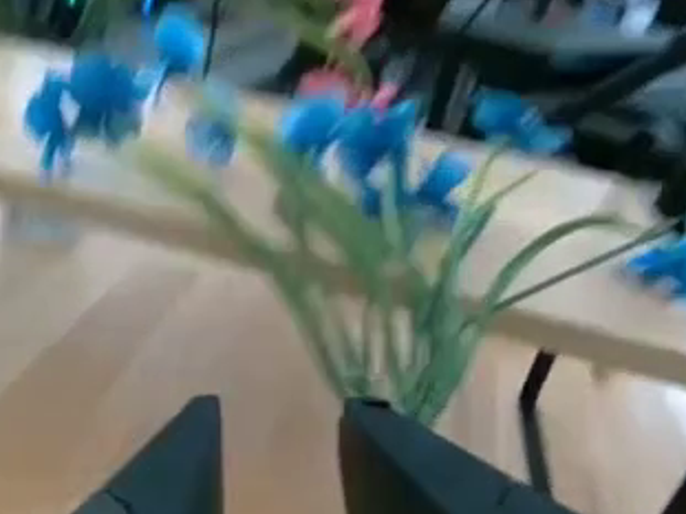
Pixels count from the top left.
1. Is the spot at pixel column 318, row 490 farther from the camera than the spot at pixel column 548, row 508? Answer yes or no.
yes
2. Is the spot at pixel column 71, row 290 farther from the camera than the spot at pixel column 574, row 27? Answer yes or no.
no
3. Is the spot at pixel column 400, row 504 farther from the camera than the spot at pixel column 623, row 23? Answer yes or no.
no
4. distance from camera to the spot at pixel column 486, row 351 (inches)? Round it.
20 inches
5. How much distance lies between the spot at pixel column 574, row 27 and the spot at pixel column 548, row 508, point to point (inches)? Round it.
51 inches
